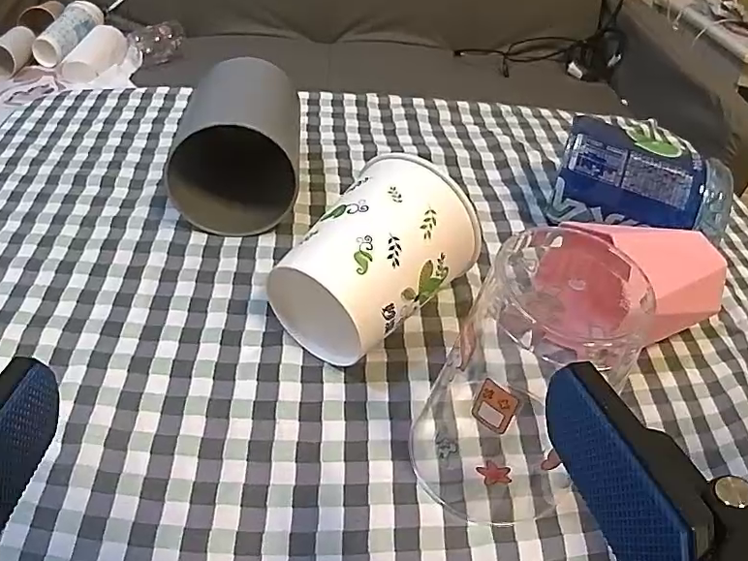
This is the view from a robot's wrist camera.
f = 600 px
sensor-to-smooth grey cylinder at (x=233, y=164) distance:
36.9 centimetres
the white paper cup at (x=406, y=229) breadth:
5.6 centimetres
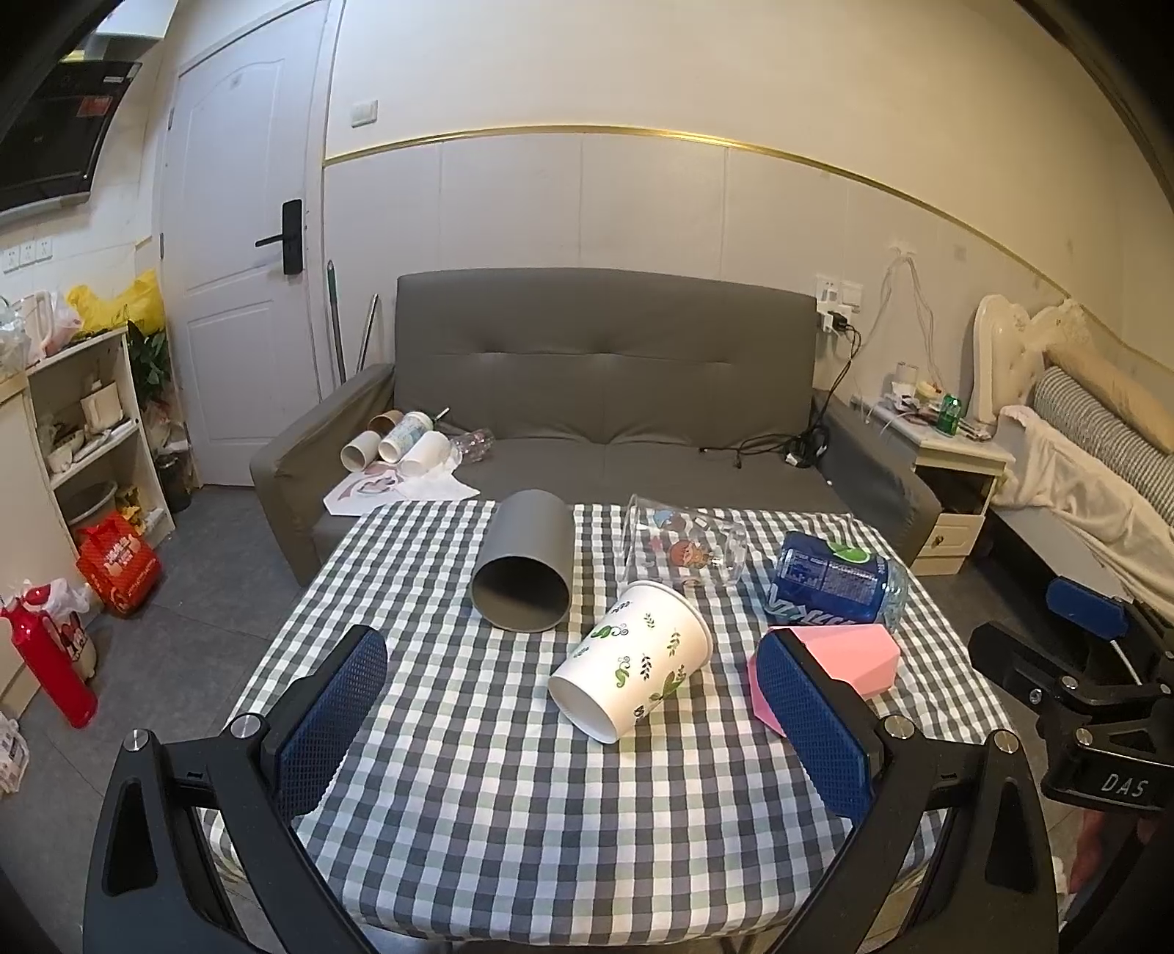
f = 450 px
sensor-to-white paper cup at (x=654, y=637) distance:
23.8 centimetres
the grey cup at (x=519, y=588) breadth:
6.4 centimetres
